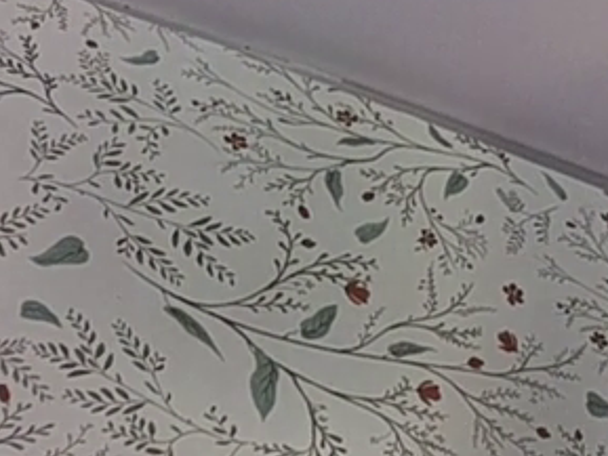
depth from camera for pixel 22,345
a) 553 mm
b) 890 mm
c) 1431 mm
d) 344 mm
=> d
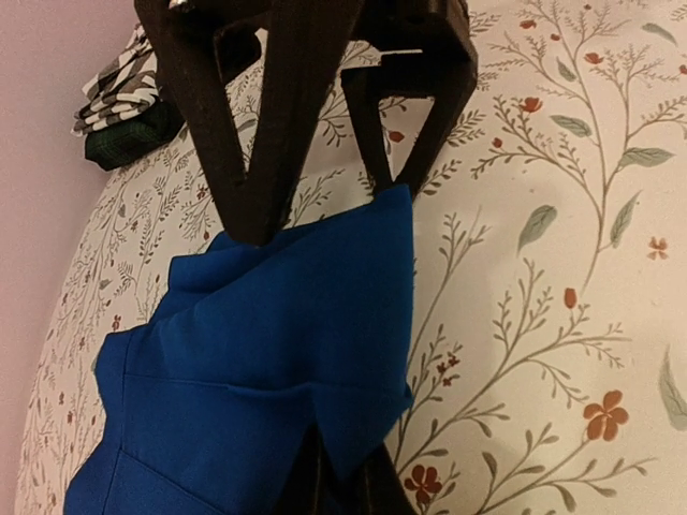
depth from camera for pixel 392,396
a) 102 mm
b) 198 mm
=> a
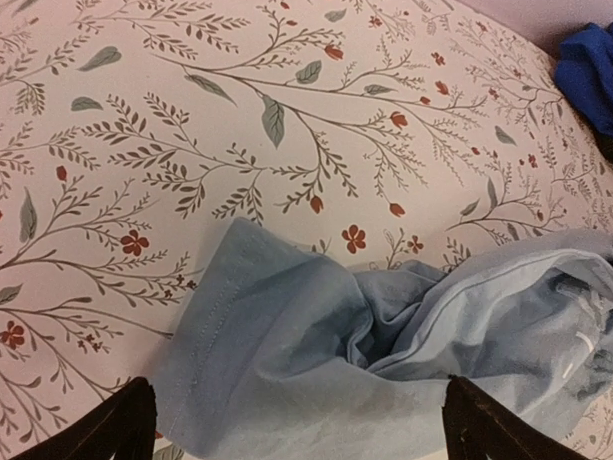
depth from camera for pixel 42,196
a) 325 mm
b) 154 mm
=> b
